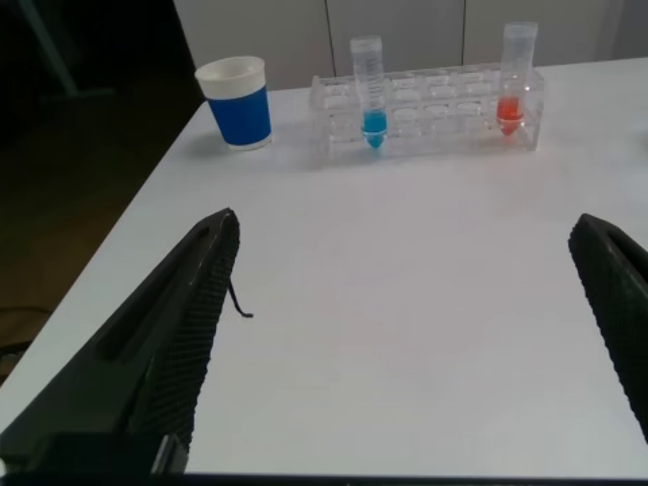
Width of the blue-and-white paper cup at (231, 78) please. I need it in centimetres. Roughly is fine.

6 cm

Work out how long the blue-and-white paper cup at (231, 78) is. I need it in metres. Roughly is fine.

0.11 m

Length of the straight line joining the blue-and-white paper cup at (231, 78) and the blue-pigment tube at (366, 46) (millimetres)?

150 mm

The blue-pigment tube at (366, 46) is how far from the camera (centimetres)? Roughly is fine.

44 cm

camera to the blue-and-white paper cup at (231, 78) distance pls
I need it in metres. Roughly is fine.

0.47 m

